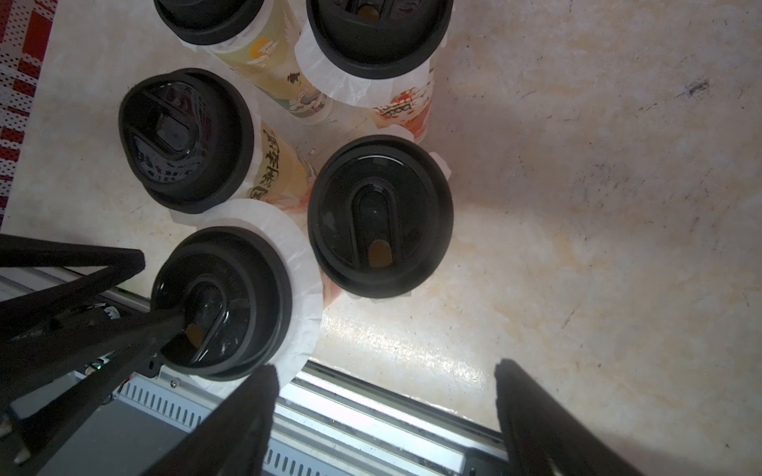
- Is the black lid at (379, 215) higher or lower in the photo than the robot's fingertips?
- higher
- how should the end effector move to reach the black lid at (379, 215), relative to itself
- left 0.003 meters, up 0.029 meters and forward 0.077 meters
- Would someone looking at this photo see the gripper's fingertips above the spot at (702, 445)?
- yes
